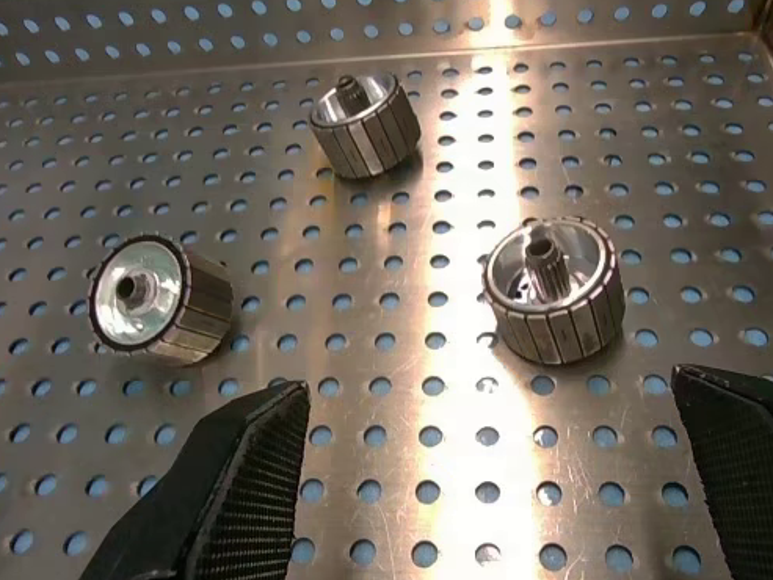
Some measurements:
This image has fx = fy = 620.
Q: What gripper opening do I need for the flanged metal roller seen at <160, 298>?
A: 4.3 cm
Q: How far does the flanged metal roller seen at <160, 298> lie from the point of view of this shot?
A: 18.5 cm
